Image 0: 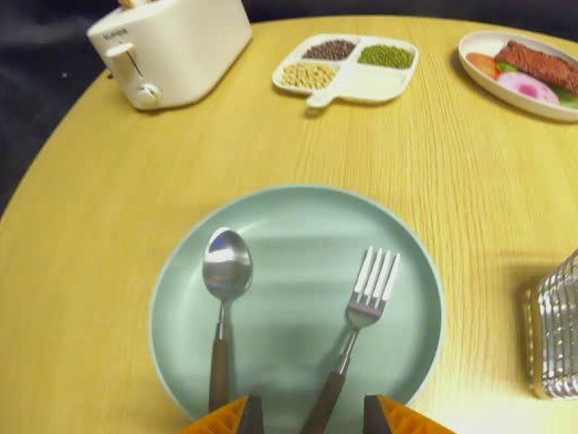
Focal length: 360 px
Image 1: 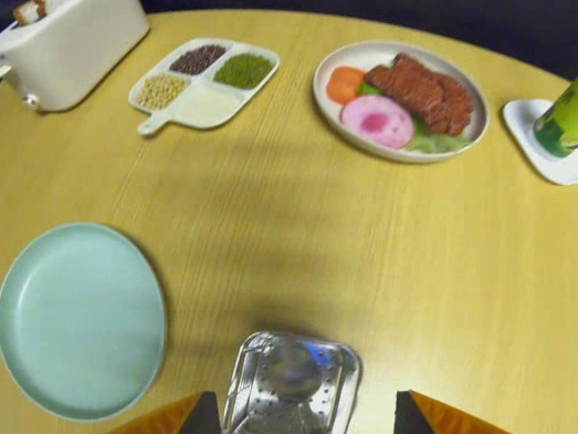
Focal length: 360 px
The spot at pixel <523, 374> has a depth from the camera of 24.5 centimeters.
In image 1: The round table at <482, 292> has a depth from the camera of 28.5 centimeters.
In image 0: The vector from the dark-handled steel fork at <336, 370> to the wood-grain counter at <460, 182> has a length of 20.2 centimeters.
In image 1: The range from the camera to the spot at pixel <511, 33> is 43.5 centimeters.
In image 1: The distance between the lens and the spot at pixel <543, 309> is 27.1 centimeters.
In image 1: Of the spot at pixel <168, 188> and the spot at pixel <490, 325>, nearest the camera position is the spot at pixel <490, 325>.
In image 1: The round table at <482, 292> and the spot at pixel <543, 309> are 7.1 centimeters apart.
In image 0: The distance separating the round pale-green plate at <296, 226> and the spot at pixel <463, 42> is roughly 36.3 centimeters.
